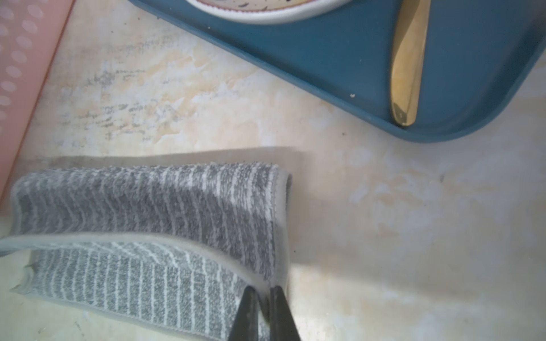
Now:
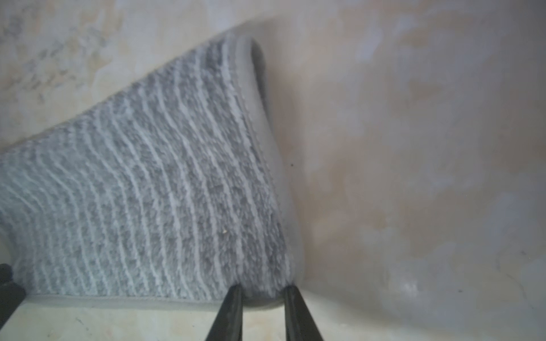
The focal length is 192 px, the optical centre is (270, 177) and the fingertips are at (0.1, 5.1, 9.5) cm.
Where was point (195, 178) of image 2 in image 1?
[223, 241]
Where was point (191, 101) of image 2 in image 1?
[240, 200]
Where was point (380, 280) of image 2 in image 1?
out of view
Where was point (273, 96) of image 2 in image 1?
[292, 202]
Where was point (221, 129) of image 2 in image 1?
[255, 222]
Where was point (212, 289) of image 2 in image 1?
[212, 325]
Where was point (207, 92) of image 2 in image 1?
[253, 201]
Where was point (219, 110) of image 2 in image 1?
[258, 212]
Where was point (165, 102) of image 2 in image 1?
[221, 191]
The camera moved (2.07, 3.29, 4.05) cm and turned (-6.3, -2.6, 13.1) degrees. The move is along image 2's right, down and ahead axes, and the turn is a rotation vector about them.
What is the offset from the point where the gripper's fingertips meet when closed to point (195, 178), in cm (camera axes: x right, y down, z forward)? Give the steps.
Match in image 1: (223, 241)
Lens distortion: small
Without the rotation = (223, 241) rotated by (6.3, 2.6, -13.1) degrees = (246, 226)
Parallax in x = 246 - 195 = 51 px
Pixels from centre = 246 - 270 = -24 px
Depth = (focal length · move right - pixels from centre · move ahead) / parallax = (192 · 2.07 - (-24) · 4.05) / 51 = (397.44 - (-97.2)) / 51 = 494.64 / 51 = 9.7 cm
Right of the camera = (x - centre x) · depth / focal length = (195 - 270) · 9.7 / 192 = -3.8 cm
Down from the camera = (y - centre y) · depth / focal length = (178 - 177) · 9.7 / 192 = 0.1 cm
Offset = (right, down, depth) - fingertips = (-3.8, 0.1, 9.7) - (0.1, 5.1, 9.5) = (-3.9, -5.0, 0.2) cm
Is that point where the fingertips would close? no
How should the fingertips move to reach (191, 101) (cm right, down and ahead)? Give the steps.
Match in image 1: (240, 200)
Lens distortion: small, but non-square pixels can throw off triangulation
Depth ≈ 8.5 cm
Right of the camera ≈ -3.5 cm
Down from the camera ≈ -3.1 cm
Offset = (right, down, depth) - fingertips = (-3.5, -3.1, 8.5) - (0.1, 5.1, 9.5) = (-3.6, -8.2, -1.0) cm
Is that point where the fingertips would close? no
